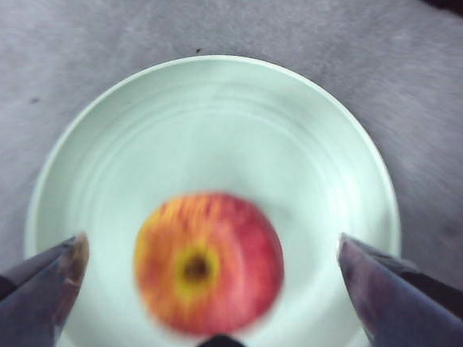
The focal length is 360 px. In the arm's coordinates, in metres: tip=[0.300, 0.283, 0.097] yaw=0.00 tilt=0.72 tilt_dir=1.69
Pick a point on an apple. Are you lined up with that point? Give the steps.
Apple: pixel (210, 265)
Where the gripper would land if lowered straight down: (218, 248)
Offset right in the image ≈ -0.004 m
Offset up in the image ≈ -0.006 m
Image right, in the arm's axes = (cos(yaw), sin(yaw)) = (cos(0.00), sin(0.00)) = (1.000, 0.000)
Image up, in the arm's axes = (-sin(yaw), cos(yaw)) = (0.000, 1.000)
Move = offset right × image right + offset up × image up = -0.004 × (1.000, 0.000) + (-0.006) × (0.000, 1.000) = (-0.004, -0.006) m
New position = tip + move = (0.300, 0.283) + (-0.004, -0.006) = (0.296, 0.277) m
Length of the move = √((-0.004)² + (-0.006)²) = 0.007 m
Lined up (within 0.02 m)? 0.007 < 0.02, so yes
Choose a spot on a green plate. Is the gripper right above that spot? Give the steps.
Green plate: pixel (239, 126)
Where the gripper would land if lowered straight down: (218, 248)
Offset right in the image ≈ 0.008 m
Offset up in the image ≈ 0.084 m
Image right, in the arm's axes = (cos(yaw), sin(yaw)) = (cos(0.00), sin(0.00)) = (1.000, 0.000)
Image up, in the arm's axes = (-sin(yaw), cos(yaw)) = (0.000, 1.000)
Move = offset right × image right + offset up × image up = 0.008 × (1.000, 0.000) + 0.084 × (0.000, 1.000) = (0.008, 0.084) m
New position = tip + move = (0.300, 0.283) + (0.008, 0.084) = (0.308, 0.367) m
Length of the move = √(0.008² + 0.084²) = 0.084 m
Lined up (within 0.02 m)? 0.084 ≥ 0.02, so no
